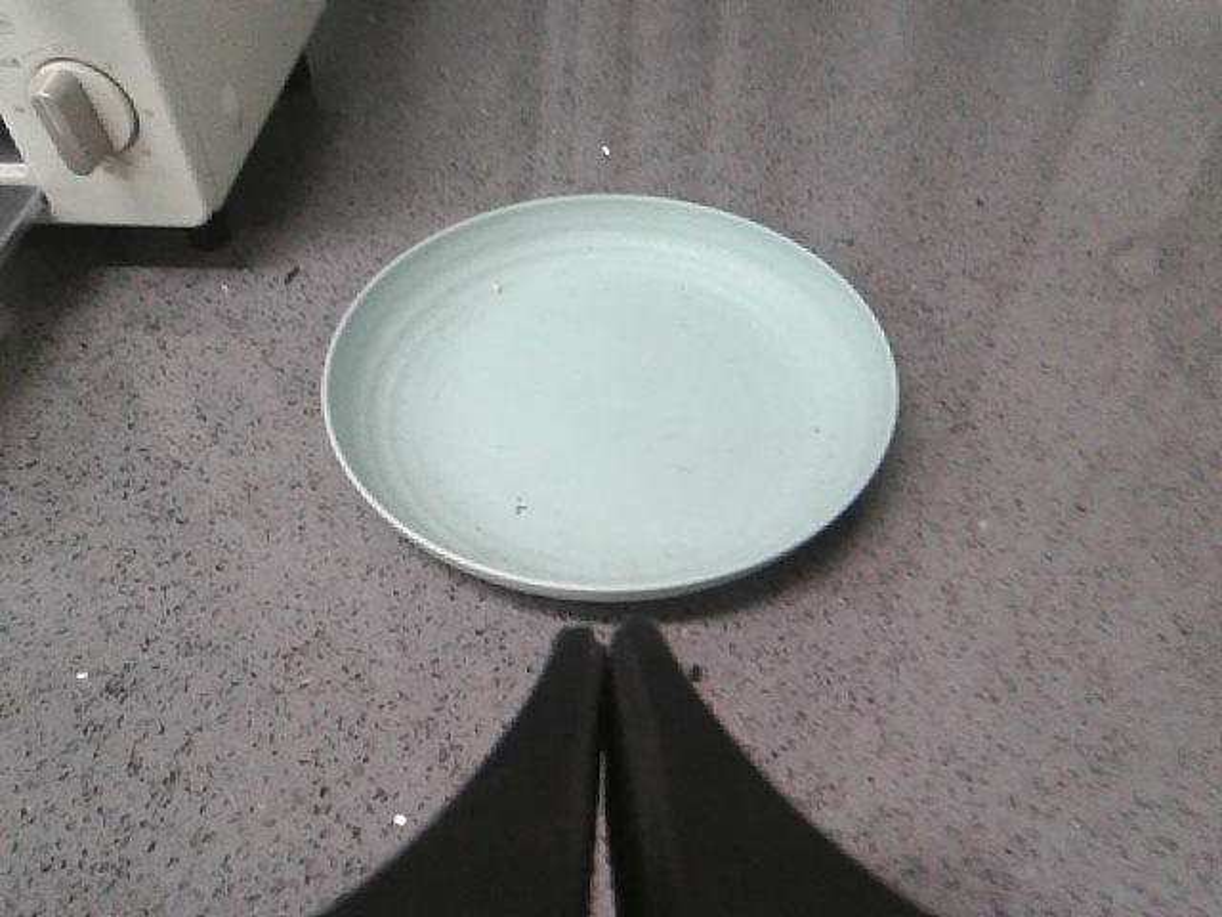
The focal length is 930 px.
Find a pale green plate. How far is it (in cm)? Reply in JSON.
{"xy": [600, 396], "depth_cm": 35.2}
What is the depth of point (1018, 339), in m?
0.38
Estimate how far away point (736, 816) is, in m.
0.07
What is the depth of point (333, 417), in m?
0.31
